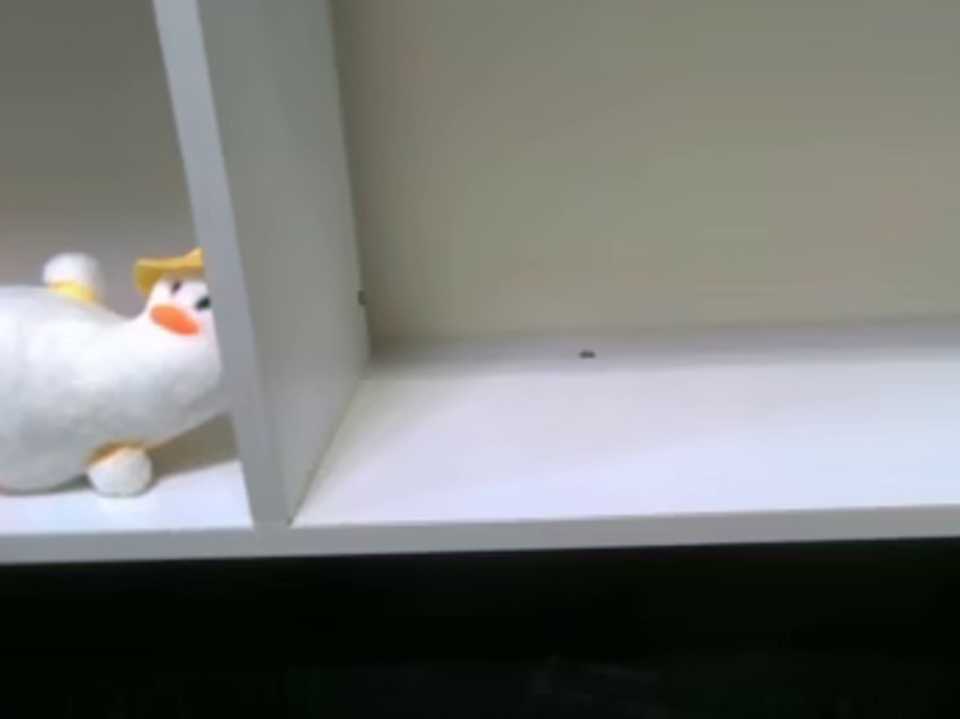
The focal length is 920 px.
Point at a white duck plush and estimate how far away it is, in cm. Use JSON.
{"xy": [74, 384], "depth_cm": 32.4}
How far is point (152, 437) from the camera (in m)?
0.340
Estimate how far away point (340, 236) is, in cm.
40.1
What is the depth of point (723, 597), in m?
0.428
